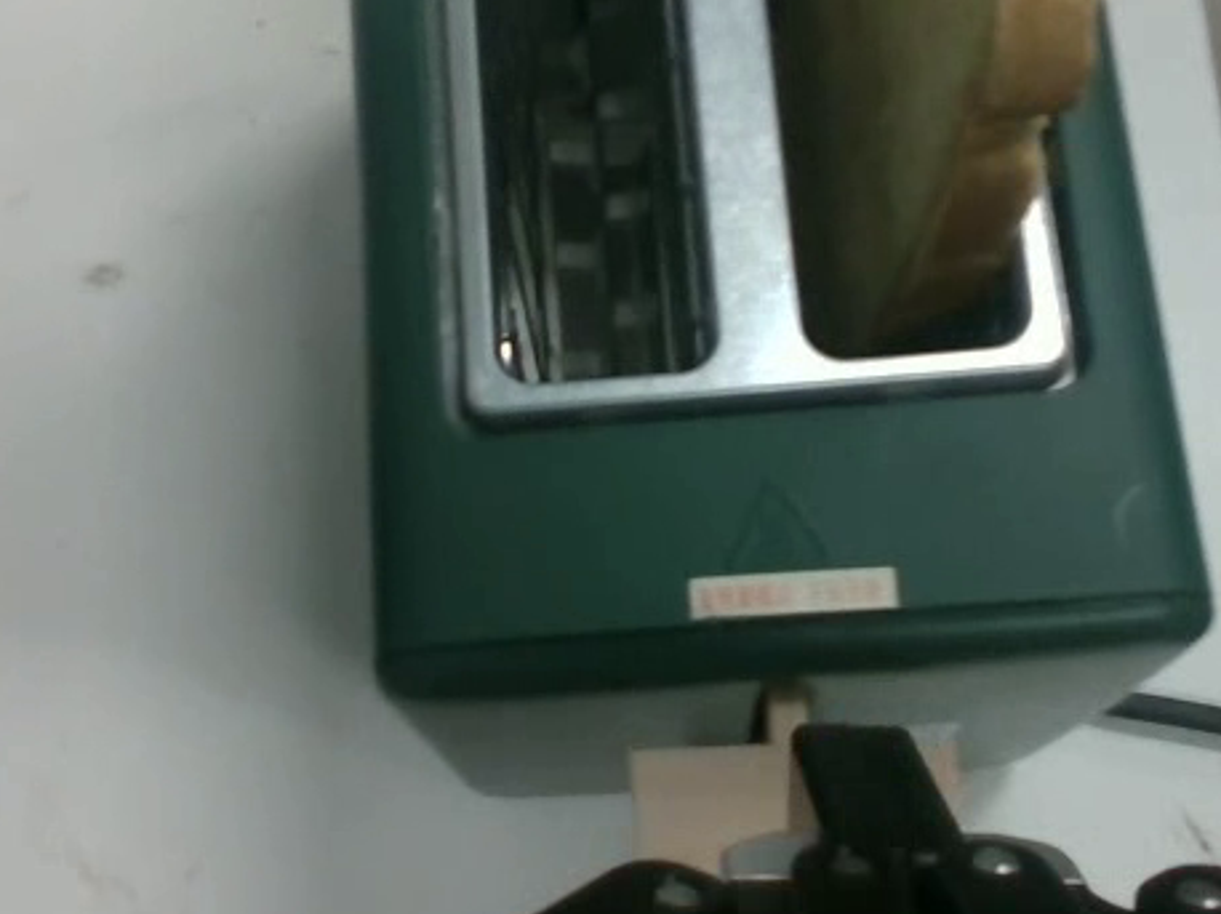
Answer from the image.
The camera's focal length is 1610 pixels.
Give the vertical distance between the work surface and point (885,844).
Its height is 24.4 centimetres.
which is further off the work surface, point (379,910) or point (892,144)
Point (892,144) is higher.
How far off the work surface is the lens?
It's 39.1 centimetres up.
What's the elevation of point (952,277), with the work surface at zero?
Its height is 15.2 centimetres.
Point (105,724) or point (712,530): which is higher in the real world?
It's point (712,530).
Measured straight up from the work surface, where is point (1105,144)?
It's 15.7 centimetres up.
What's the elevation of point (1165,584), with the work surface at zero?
Its height is 15.8 centimetres.
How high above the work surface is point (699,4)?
Its height is 15.5 centimetres.
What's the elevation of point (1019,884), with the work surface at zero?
Its height is 24.9 centimetres.
